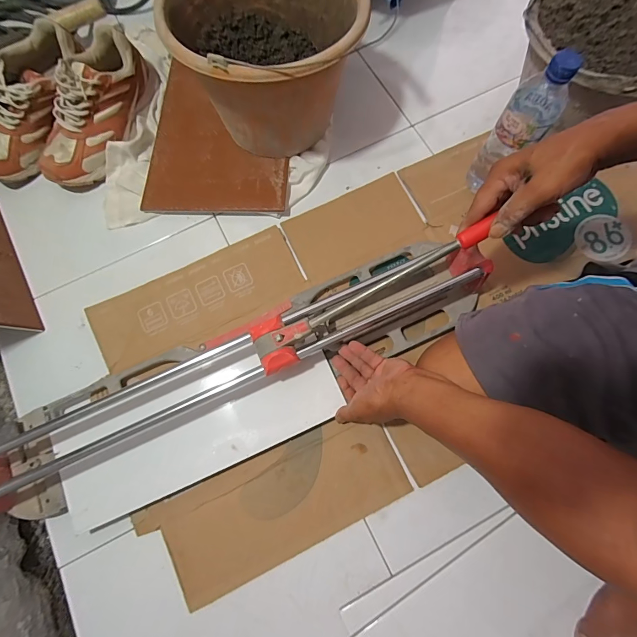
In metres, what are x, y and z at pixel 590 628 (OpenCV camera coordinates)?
(0.339, 0.386, 0.449)

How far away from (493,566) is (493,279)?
0.406 metres

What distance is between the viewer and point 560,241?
602 millimetres

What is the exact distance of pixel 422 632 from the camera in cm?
45.6

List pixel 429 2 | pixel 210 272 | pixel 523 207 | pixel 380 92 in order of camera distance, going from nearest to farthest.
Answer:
pixel 523 207 < pixel 210 272 < pixel 380 92 < pixel 429 2

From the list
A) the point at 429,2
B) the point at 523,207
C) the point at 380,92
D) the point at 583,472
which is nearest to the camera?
the point at 583,472

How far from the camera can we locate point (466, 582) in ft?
1.553

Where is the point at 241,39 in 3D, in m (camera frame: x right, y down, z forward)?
(-0.130, -0.472, 0.609)

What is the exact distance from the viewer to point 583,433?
30.9cm

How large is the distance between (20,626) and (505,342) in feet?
2.268

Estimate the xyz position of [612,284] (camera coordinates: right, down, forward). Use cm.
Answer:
(31.8, -3.7, 39.0)

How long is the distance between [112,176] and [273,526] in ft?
2.133

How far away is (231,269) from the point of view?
595 millimetres

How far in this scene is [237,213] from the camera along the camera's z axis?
63.5 cm

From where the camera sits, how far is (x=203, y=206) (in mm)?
616

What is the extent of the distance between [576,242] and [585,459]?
45.3cm

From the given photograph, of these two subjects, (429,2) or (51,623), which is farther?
(429,2)

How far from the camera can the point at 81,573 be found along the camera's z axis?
1.613 feet

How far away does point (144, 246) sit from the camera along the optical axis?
62.6 cm

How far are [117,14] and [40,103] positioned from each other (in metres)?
0.355

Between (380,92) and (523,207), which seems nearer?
(523,207)

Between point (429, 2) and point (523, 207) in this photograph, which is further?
point (429, 2)

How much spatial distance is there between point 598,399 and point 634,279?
136 mm
